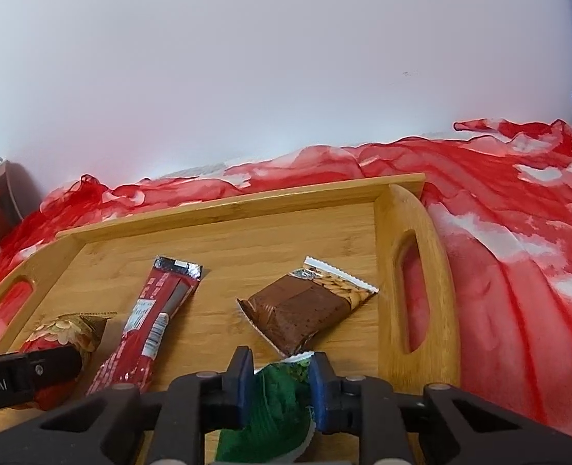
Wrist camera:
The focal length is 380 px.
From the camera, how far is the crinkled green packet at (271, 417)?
11cm

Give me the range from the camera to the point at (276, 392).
12cm

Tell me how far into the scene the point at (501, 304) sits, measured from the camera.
18cm

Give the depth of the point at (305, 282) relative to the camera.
22cm

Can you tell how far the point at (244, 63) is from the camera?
48cm

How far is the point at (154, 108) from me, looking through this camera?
53cm

